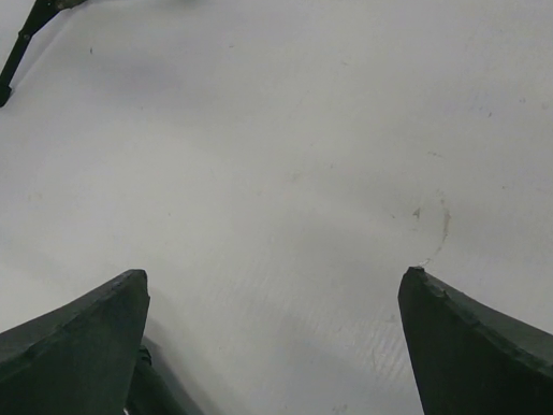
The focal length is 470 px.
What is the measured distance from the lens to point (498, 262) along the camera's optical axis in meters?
0.239

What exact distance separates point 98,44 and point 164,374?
0.916 feet

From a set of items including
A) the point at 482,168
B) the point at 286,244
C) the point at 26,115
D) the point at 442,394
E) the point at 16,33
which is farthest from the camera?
the point at 16,33

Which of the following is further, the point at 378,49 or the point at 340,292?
the point at 378,49

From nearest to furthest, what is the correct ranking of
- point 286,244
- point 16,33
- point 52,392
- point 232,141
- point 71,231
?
point 52,392, point 286,244, point 232,141, point 71,231, point 16,33

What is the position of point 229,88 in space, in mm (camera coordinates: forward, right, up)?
(334, -34, 84)

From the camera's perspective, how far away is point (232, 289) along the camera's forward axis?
0.285 metres

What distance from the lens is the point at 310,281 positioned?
0.885ft

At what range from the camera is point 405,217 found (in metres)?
0.263

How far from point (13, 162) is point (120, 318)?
0.329 meters

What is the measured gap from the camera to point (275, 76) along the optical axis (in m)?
0.323

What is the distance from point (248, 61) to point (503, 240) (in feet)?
0.679

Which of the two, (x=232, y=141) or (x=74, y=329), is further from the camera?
(x=232, y=141)

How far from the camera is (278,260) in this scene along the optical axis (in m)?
0.281

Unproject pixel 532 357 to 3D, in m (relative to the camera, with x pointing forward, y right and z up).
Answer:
(0.077, 0.043, -0.025)

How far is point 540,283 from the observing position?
0.752 feet

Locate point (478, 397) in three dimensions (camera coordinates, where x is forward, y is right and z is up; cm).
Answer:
(9.1, 4.0, -3.8)

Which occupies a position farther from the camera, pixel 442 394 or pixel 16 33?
pixel 16 33

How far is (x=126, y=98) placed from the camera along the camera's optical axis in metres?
0.366

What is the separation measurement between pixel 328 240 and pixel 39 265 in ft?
0.724

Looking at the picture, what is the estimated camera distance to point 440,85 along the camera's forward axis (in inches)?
11.03

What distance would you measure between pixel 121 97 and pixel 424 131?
233mm

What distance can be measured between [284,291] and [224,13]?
0.720 ft
